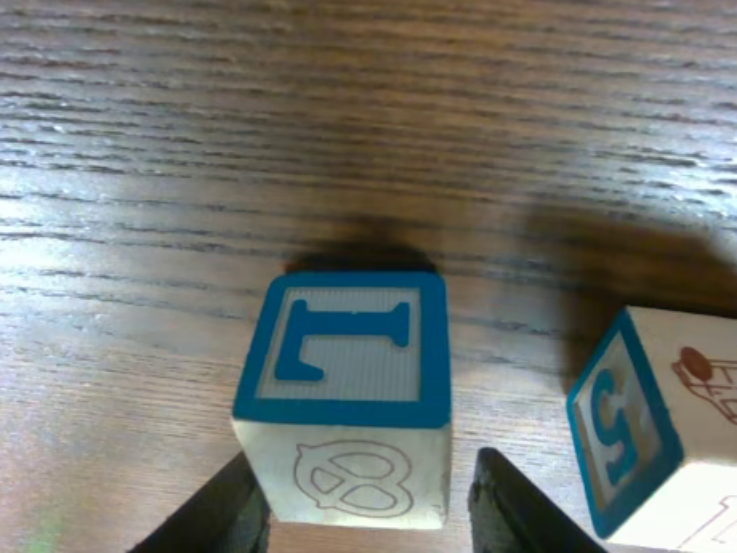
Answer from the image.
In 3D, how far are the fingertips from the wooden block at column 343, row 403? The wooden block at column 343, row 403 is 1.2 inches away.
